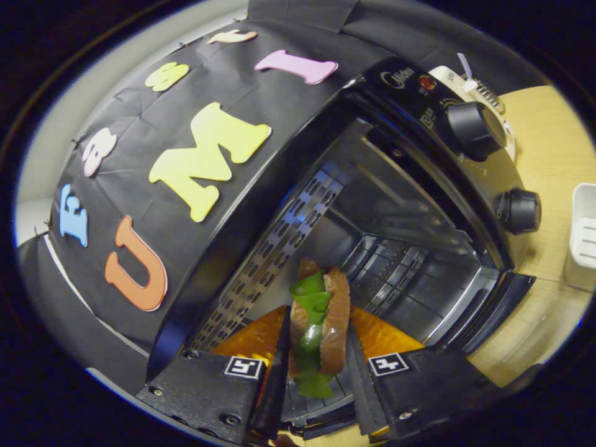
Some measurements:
80 cm: is the surface at [266, 135] farther than that from the camera?
No
How far off is the surface at [192, 128] from whoever took this picture, in centimeters? Roughly is fine.
51 cm
Give the depth of the surface at [368, 327] relative to the camera. Report lengths in centimeters. Roughly is fine.
9 cm
Guess how far the surface at [395, 294] is from the lens. Report lengths in centimeters. Roughly is fine.
17 cm
The surface at [176, 244] — depth, in centimeters? Roughly is fine.
49 cm
the depth at the surface at [135, 251], in centimeters? Roughly is fine.
46 cm
From where this photo was taken, how far away is the surface at [185, 189], in centimeters? Roughly is fine.
51 cm
